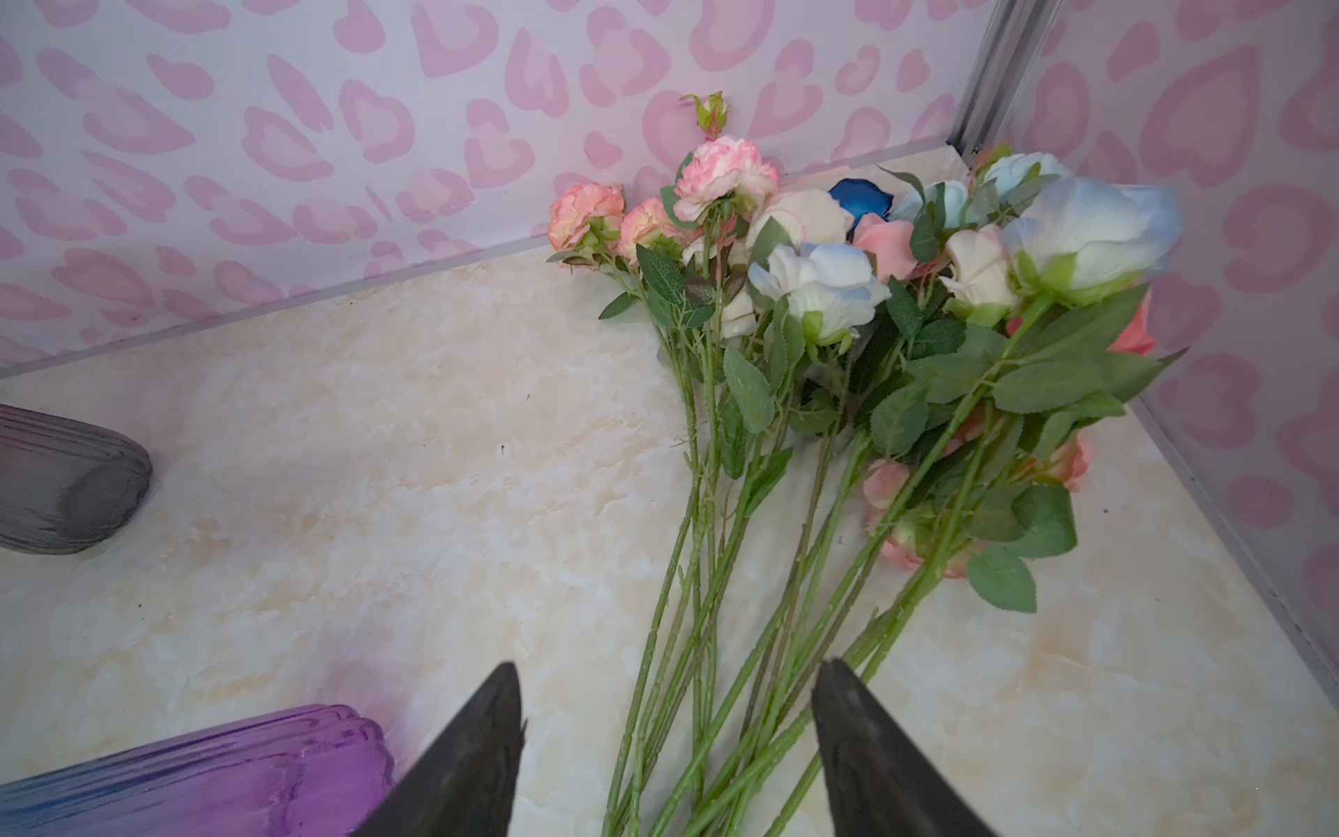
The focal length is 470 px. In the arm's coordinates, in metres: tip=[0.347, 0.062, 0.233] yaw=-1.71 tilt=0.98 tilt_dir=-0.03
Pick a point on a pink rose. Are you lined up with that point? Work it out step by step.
Pink rose: at (593, 201)
Going straight down, the gripper lands at: (721, 694)
Gap right in the image ≈ -0.081 m
Gap up in the image ≈ 0.349 m
Image right, in the arm's axes = (cos(yaw), sin(yaw)) = (cos(-1.71), sin(-1.71)) = (-0.139, -0.990)
Image up, in the arm's axes = (-sin(yaw), cos(yaw)) = (0.990, -0.139)
Move = gap right · image right + gap up · image up = -0.081 · (-0.139, -0.990) + 0.349 · (0.990, -0.139) = (0.357, 0.032) m
Target = tip + move = (0.347, 0.062) + (0.357, 0.032) = (0.704, 0.094) m
Length of the move = √(0.357² + 0.032²) = 0.358 m
Lined up (within 0.02 m)? 0.358 ≥ 0.02, so no
